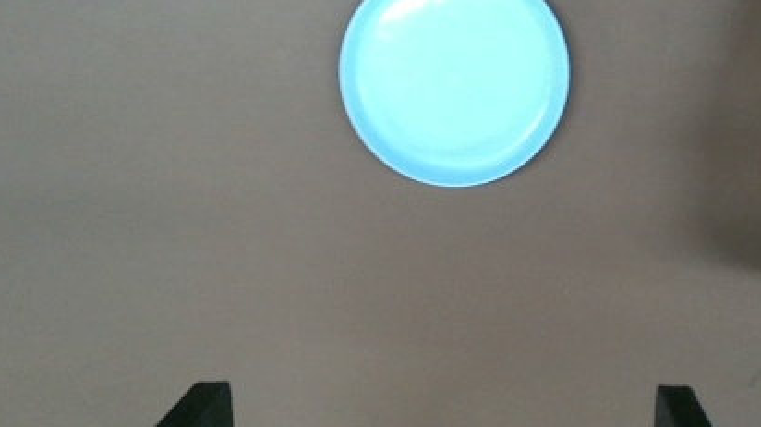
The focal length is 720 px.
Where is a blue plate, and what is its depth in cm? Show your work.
Location: (455, 52)
Opposite edges: (340, 72), (567, 72)
Apparent size = 567 - 340 = 227 px
Actual size ≈ 18.5 cm
Depth = focal length * actual size / apparent size = 720 * 18.5 / 227 = 58.7 cm
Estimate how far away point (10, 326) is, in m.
0.661
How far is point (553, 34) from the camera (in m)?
0.572
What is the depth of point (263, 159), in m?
0.619
